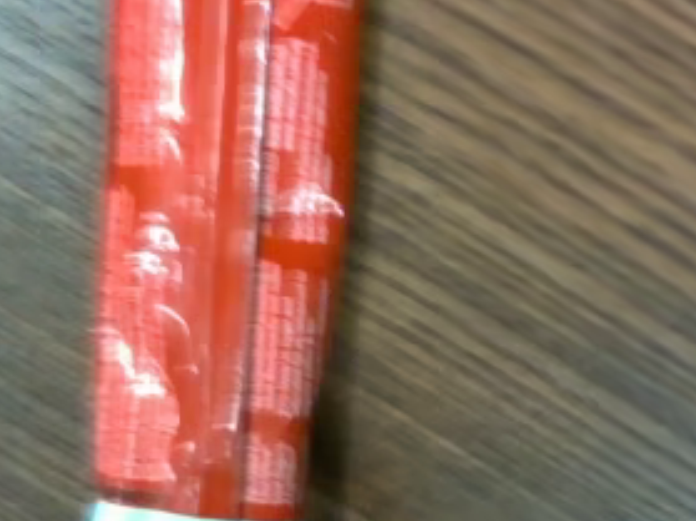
Looking through the camera, the long red stick packet located at (225, 240) is about 0.097 m away.
Looking through the camera, the spot at pixel (310, 163) is about 0.099 m away.
Looking through the camera, the spot at pixel (562, 233) is about 0.107 m away.
Looking through the camera, the spot at pixel (165, 444) is about 0.097 m away.
